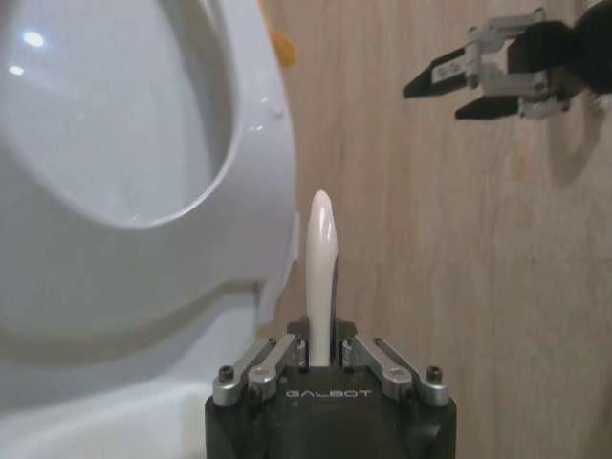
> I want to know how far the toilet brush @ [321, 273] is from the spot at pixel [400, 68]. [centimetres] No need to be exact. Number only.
59
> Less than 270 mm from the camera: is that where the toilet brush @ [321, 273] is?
yes
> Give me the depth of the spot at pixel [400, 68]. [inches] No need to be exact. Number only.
26
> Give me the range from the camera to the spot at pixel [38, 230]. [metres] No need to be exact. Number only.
0.20
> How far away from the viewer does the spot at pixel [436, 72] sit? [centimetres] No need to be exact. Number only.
26
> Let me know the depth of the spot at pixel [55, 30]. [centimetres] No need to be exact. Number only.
28
